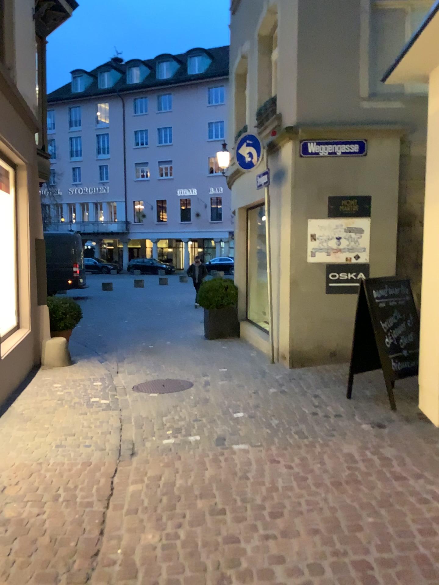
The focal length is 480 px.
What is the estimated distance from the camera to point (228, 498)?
288 cm

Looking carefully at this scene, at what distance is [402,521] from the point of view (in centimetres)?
255

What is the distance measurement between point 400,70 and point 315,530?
12.0 feet

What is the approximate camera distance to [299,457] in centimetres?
347

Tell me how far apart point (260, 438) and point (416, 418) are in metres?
1.45

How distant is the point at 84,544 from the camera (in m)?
2.44

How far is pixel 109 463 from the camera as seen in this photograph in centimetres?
347

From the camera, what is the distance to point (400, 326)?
4.82 m

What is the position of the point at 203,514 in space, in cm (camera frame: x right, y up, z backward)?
(-8, -127, -269)

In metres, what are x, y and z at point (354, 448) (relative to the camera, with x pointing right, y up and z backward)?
(1.02, -1.21, -3.61)

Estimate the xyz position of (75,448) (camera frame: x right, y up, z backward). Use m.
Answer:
(-1.12, -1.26, -3.77)

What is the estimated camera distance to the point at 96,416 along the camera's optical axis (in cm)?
454

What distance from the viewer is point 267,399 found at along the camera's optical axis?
4812mm

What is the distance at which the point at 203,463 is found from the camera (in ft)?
11.2

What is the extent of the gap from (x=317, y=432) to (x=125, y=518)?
72.9 inches
